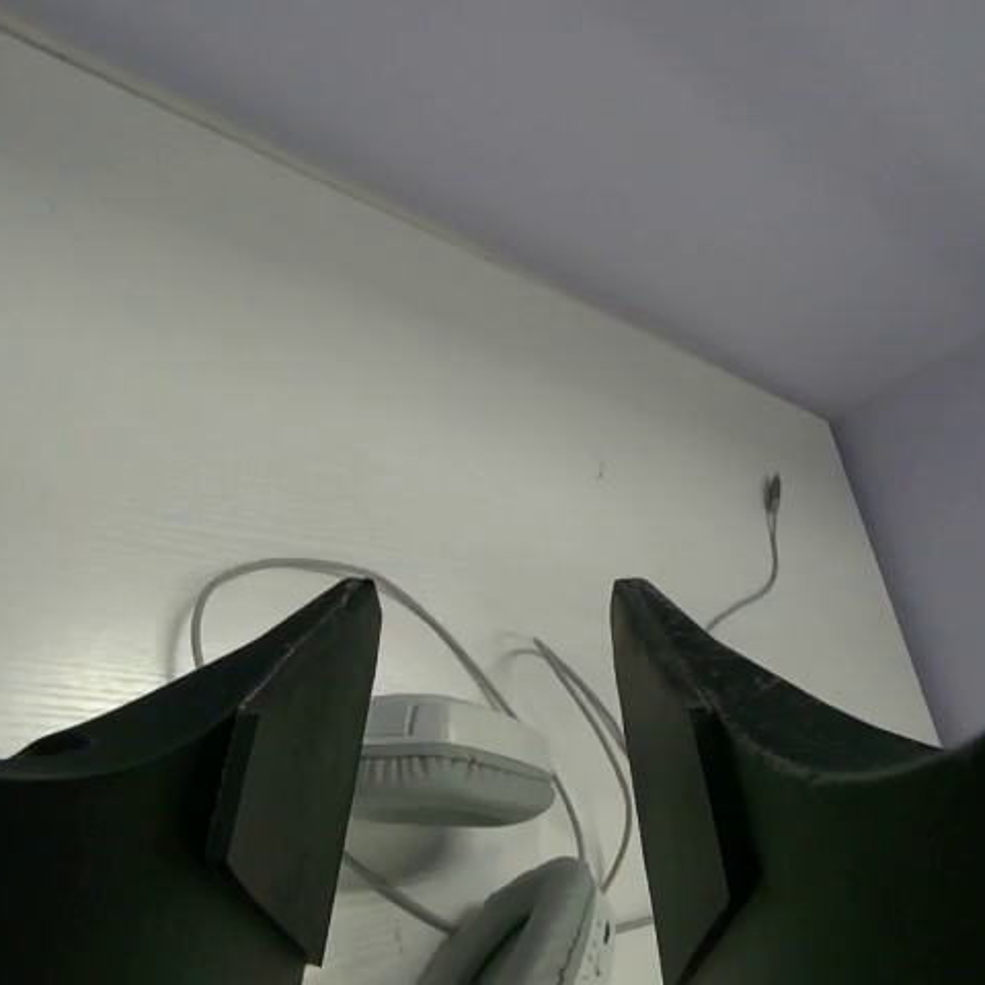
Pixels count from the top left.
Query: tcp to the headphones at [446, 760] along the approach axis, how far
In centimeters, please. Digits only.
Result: 5.1
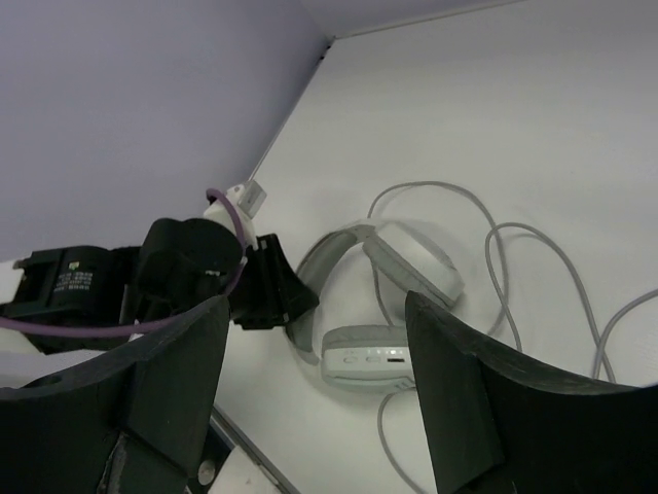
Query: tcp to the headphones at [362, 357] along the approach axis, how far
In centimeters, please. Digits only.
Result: 7.7
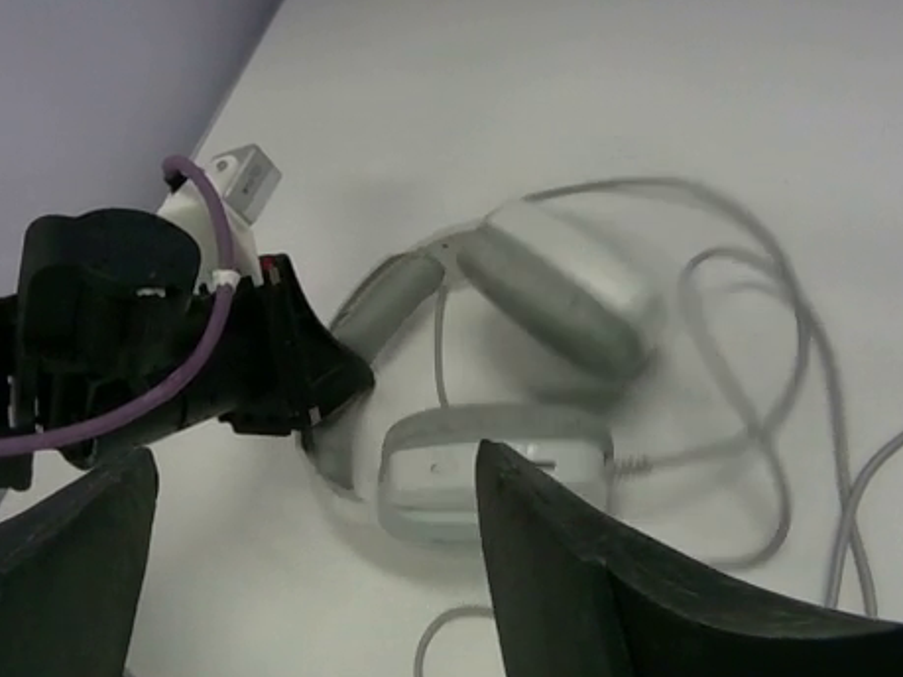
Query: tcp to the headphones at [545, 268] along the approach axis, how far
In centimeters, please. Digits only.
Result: 17.8
